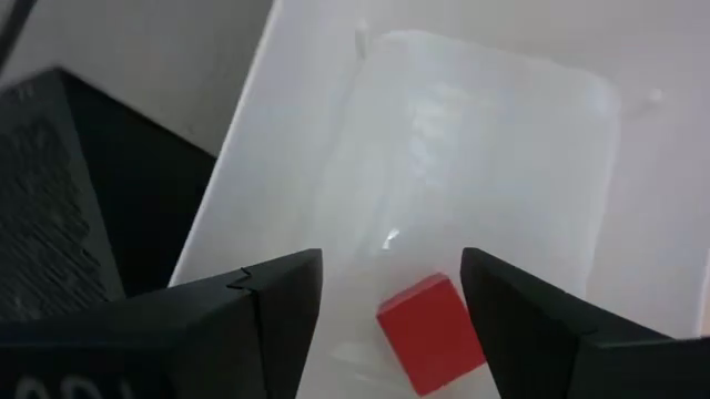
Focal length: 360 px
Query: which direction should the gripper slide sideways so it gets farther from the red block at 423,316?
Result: left
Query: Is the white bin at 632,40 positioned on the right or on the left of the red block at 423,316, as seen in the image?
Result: right
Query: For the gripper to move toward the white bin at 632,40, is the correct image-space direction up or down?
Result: up
